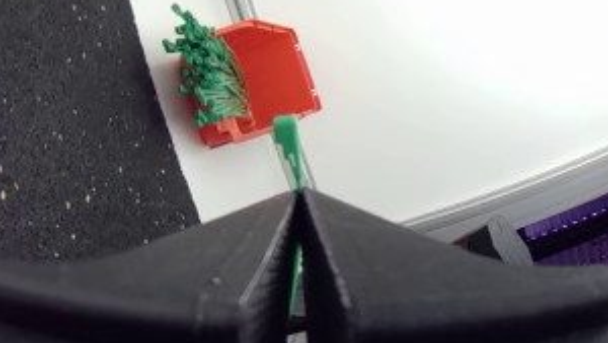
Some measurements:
Operator: How far away from the viewer does the spot at (501, 37) sit, in m?
Robot: 0.763
Operator: Which is farther away in this picture, the spot at (406, 250) or the spot at (104, 177)?
Robot: spot at (104, 177)
Operator: Which is the more faraway one, the spot at (365, 224) or the spot at (47, 335)?
Robot: spot at (365, 224)
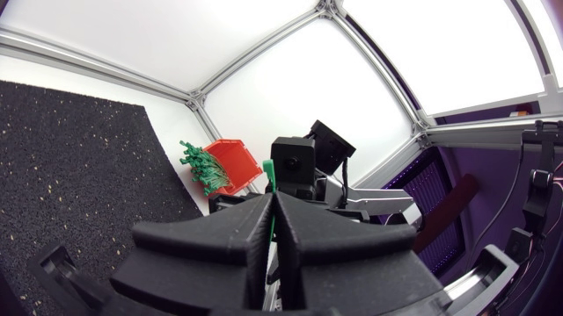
Operator: How far away from the viewer does the spot at (202, 114) sit, in m?
Robot: 0.813
Operator: Which is farther away in this picture, the spot at (148, 181) or the spot at (112, 197)?
Robot: spot at (148, 181)
Operator: Which is the more faraway one, the spot at (318, 177) or the spot at (223, 84)?
Robot: spot at (223, 84)
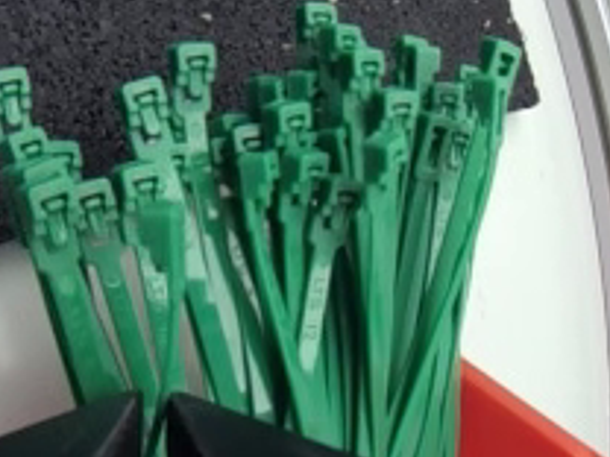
Operator: How far away from the viewer does the spot at (77, 109) sit, in m?
Robot: 0.178
Operator: Which is farther away in this picture, the spot at (21, 197) or the spot at (538, 80)?
Robot: spot at (538, 80)
Operator: Which is the more faraway one, the spot at (233, 103) or the spot at (326, 51)?
Robot: spot at (233, 103)
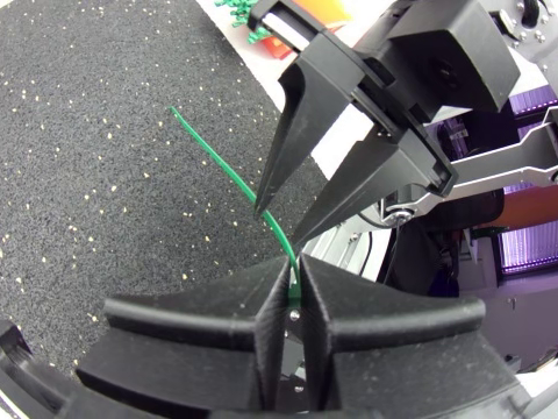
Operator: How far away from the viewer does the spot at (345, 125) sit, in m?
Robot: 0.570
Operator: Which is farther away in this picture, the spot at (353, 261) or the spot at (85, 96)?
Robot: spot at (353, 261)
Operator: Which is the more faraway one, the spot at (147, 68) or the spot at (473, 309)?
Robot: spot at (147, 68)
